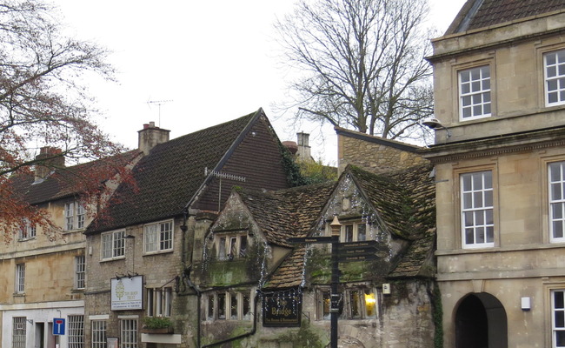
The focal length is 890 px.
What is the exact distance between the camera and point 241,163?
1389 inches

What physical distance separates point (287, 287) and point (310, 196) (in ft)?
16.9

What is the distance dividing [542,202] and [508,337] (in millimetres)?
3521

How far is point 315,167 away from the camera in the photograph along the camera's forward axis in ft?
167

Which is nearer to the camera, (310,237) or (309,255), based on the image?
(310,237)

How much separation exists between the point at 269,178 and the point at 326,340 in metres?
11.3

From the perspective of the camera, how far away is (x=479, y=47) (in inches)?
941

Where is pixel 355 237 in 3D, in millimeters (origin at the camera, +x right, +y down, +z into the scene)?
(2198, 1912, 26516)

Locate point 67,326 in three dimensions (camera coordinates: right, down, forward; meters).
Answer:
(-9.85, 6.98, 40.56)

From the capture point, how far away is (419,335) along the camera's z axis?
2375 cm

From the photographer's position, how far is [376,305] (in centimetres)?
2498

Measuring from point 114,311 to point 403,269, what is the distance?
16.1 meters

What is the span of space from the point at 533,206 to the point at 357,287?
580cm

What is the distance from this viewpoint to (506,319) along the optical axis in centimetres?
2306

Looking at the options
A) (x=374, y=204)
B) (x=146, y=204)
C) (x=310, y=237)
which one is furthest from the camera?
(x=146, y=204)

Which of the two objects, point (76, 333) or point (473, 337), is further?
point (76, 333)

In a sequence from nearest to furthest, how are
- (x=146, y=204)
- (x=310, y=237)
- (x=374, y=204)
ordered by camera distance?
(x=310, y=237)
(x=374, y=204)
(x=146, y=204)

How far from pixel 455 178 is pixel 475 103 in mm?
2101

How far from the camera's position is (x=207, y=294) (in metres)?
30.9

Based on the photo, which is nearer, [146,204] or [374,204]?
[374,204]

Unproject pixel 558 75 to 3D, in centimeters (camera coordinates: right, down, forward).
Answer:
(702, -251, 2255)

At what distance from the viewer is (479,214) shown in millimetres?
23578

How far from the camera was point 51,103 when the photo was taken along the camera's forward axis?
27.8 metres
